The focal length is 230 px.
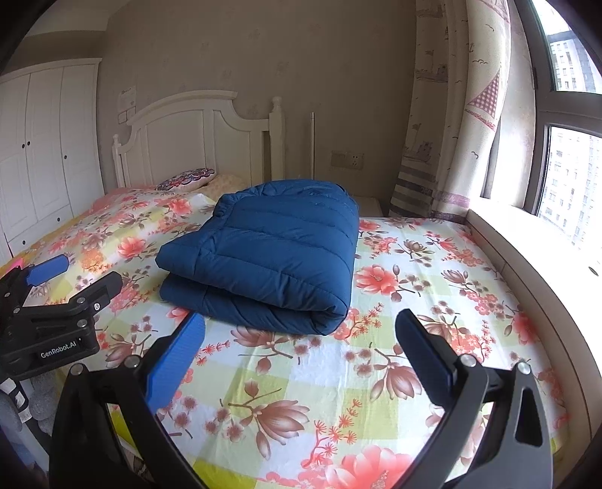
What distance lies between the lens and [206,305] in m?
0.272

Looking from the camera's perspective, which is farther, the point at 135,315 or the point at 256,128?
the point at 256,128

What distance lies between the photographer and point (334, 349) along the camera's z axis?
24.5 centimetres

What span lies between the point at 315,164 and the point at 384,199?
16.83 inches

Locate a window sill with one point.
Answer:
(534,255)

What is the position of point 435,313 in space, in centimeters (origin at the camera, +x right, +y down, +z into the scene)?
(19.4, 9.4, 28.4)

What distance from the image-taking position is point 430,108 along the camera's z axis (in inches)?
27.38

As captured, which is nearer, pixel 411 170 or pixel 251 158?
pixel 411 170

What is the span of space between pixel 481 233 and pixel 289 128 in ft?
3.480

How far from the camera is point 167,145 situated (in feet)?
4.245

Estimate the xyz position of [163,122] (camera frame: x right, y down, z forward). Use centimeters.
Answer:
(-94.1, -85.5, 121.9)

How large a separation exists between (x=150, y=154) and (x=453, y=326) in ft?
6.184

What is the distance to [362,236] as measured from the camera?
0.491 m

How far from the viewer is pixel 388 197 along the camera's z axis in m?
1.209

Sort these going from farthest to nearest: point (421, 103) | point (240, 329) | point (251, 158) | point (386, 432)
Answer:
point (251, 158)
point (421, 103)
point (240, 329)
point (386, 432)

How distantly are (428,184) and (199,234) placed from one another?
0.859 meters

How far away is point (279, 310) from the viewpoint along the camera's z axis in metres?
0.253

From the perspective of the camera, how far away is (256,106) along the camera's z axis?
1121mm
